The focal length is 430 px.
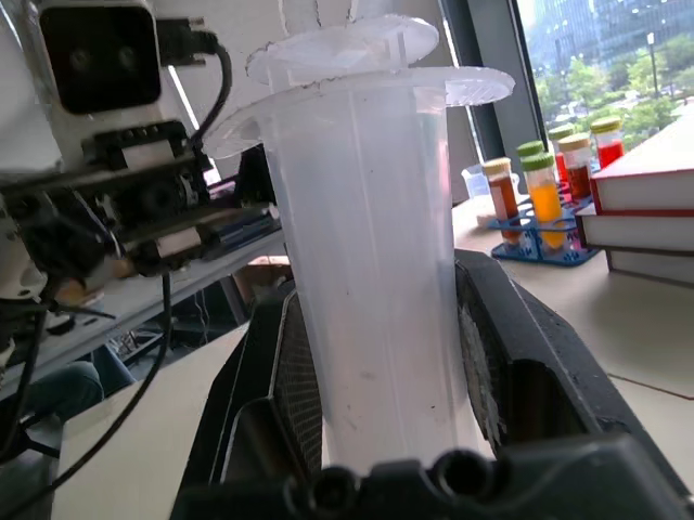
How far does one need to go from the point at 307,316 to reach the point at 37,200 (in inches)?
4.39

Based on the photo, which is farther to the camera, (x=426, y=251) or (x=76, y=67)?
(x=76, y=67)

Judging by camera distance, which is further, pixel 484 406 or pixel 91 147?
pixel 91 147

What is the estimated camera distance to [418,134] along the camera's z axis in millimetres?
73

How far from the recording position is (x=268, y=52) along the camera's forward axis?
0.251ft

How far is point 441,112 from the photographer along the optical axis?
0.248 feet

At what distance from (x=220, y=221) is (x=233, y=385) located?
0.440ft

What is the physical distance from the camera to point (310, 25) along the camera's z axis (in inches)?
3.47

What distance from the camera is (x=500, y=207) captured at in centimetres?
57.2

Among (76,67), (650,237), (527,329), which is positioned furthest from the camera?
(650,237)

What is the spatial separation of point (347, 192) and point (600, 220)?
0.42 meters

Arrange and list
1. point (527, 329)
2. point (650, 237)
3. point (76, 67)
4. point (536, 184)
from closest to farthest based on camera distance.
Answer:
point (527, 329) < point (76, 67) < point (650, 237) < point (536, 184)

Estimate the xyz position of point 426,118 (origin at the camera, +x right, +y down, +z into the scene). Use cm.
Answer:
(1.5, -2.4, 7.3)

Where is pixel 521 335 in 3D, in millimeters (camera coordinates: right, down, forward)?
(27, 12, 64)

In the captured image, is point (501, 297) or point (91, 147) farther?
point (91, 147)

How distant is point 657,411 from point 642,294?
154mm

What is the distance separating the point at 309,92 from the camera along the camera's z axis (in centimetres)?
6.9

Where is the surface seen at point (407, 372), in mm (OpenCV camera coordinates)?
(13, 22, 83)

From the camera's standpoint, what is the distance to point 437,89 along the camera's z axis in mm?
73

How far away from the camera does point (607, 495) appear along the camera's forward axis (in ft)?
0.16

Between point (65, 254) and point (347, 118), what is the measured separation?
0.12 metres

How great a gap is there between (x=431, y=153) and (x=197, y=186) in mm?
132

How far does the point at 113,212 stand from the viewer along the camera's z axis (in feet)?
0.53
